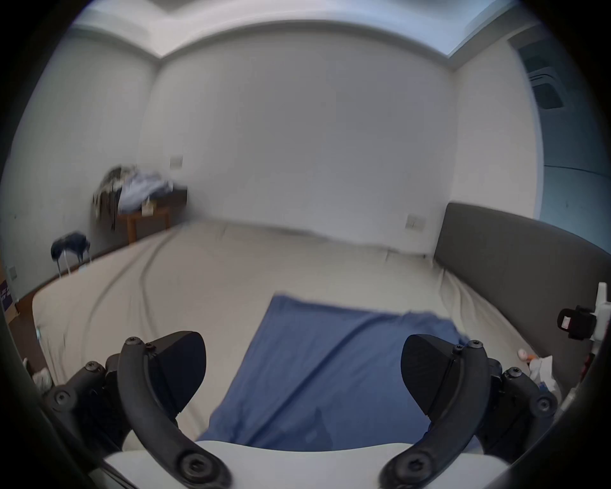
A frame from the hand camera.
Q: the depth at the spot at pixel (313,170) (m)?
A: 1.255 metres or so.
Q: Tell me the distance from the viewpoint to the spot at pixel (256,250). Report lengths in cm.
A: Estimated at 92.1 centimetres.
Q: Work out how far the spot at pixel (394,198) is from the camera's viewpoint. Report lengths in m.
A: Roughly 1.247 metres from the viewpoint.
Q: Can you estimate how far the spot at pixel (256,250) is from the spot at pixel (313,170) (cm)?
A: approx 73.7 centimetres
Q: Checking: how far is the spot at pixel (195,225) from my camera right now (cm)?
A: 116.4 centimetres or so.
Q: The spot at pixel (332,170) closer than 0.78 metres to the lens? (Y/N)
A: N
